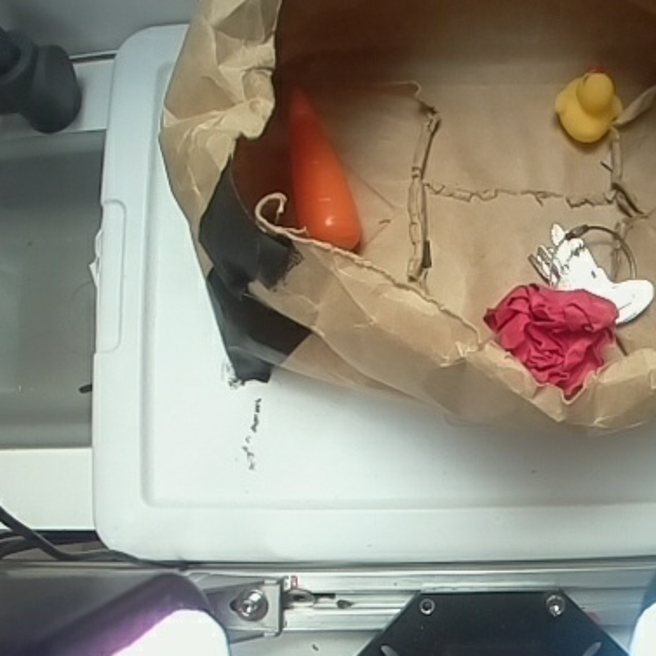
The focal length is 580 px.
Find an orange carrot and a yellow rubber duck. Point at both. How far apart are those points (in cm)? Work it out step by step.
Orange carrot: at (321, 192), depth ≈ 29.1 cm
Yellow rubber duck: at (587, 105), depth ≈ 29.3 cm
Difference across the image ≈ 14.7 cm
Depth difference = 29.3 - 29.1 = 0.2 cm
Distance = √(difference across the image² + depth difference²) = √(14.7² + 0.2²) = 14.7 cm
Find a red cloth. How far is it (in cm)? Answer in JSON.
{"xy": [557, 331], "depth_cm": 27.4}
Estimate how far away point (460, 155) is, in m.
0.316
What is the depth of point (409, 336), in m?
0.187
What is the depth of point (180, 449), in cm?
30.1
